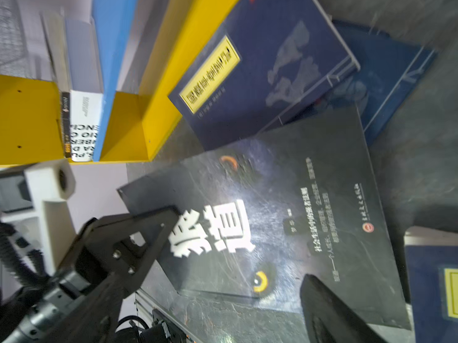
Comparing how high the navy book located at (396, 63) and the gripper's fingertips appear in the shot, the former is higher.
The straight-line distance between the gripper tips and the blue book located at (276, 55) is 188 mm.
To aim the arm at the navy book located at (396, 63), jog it 121 mm to the right and 85 mm up.
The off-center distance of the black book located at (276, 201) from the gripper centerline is 57 mm to the right.
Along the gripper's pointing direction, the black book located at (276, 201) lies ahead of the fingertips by 82 mm.
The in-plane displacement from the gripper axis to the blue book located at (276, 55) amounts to 63 mm to the right and 89 mm up.
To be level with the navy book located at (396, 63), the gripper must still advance 84 mm.
